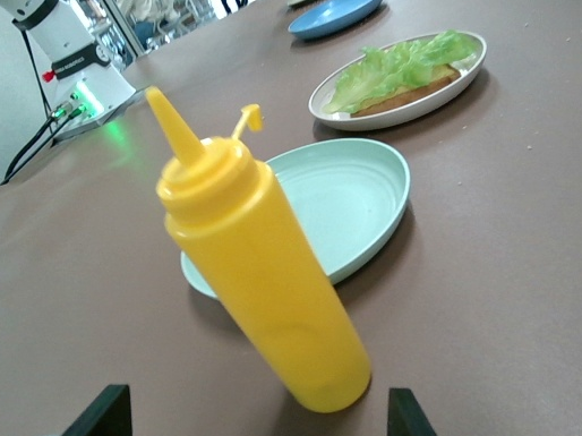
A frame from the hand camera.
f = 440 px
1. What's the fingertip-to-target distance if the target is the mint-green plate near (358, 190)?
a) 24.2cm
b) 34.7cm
a) 24.2cm
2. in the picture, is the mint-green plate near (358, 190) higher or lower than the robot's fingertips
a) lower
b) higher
b) higher
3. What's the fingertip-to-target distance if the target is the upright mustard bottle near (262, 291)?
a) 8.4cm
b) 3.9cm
b) 3.9cm
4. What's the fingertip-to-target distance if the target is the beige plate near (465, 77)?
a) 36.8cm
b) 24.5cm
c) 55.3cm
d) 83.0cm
a) 36.8cm
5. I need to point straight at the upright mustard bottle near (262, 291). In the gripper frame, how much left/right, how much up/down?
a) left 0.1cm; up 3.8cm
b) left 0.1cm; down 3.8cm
a) left 0.1cm; up 3.8cm
